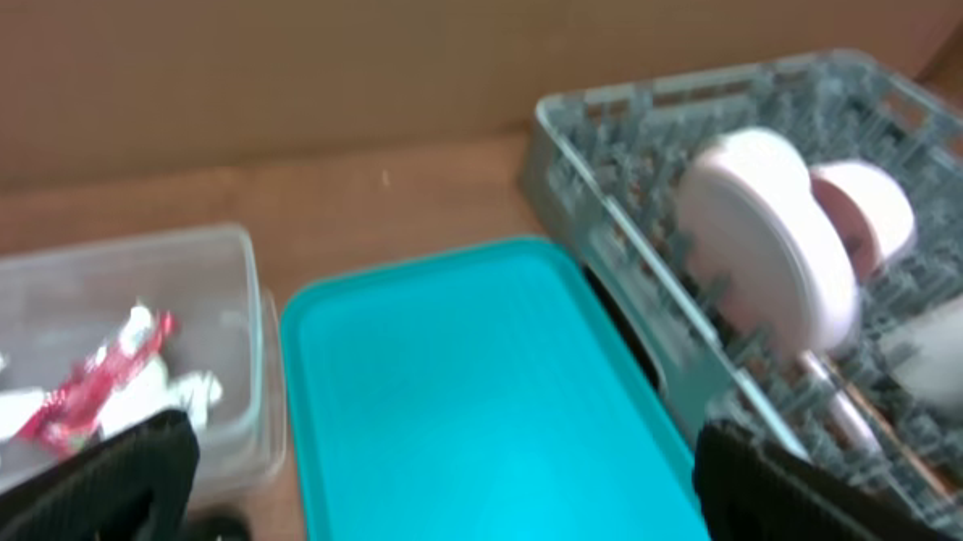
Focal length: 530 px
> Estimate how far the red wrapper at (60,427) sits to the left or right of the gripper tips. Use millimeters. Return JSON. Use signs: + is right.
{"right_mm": -299}
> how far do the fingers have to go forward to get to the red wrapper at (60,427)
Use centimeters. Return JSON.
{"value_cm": 22.9}
